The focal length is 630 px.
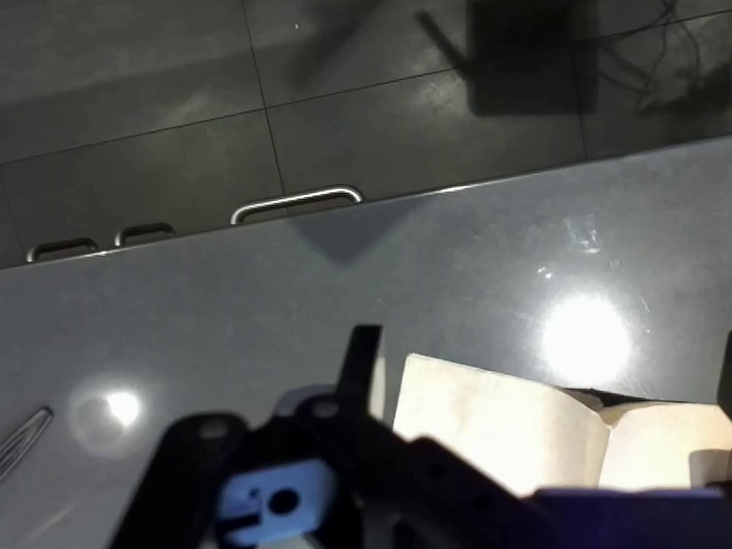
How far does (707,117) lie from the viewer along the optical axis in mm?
1030

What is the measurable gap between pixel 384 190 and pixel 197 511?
108.6 centimetres

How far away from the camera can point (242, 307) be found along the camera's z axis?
0.37 m

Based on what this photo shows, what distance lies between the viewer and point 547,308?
0.34 meters

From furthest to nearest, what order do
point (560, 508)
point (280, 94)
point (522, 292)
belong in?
point (280, 94)
point (522, 292)
point (560, 508)

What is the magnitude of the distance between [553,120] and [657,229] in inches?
32.34

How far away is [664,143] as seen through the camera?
3.436 feet

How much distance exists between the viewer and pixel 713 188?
30.7cm

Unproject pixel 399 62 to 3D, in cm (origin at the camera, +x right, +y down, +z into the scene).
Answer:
(6.1, -37.3, 112.1)

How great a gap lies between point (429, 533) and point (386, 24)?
1.14 meters

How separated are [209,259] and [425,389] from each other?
0.470ft

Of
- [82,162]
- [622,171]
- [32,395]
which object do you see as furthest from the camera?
[82,162]

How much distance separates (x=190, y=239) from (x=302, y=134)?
83.7cm

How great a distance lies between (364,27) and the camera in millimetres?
1126

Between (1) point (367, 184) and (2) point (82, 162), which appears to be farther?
(2) point (82, 162)

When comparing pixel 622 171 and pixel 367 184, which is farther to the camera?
pixel 367 184

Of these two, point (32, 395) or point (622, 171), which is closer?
point (622, 171)

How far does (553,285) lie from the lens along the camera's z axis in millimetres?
333

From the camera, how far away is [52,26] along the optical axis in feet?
4.12

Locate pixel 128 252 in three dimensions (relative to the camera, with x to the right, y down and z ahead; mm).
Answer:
(-136, -13, 384)

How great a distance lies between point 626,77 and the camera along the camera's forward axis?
104.7 centimetres

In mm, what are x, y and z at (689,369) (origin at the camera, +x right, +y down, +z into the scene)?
(175, 52, 326)

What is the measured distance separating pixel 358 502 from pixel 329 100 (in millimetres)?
1117
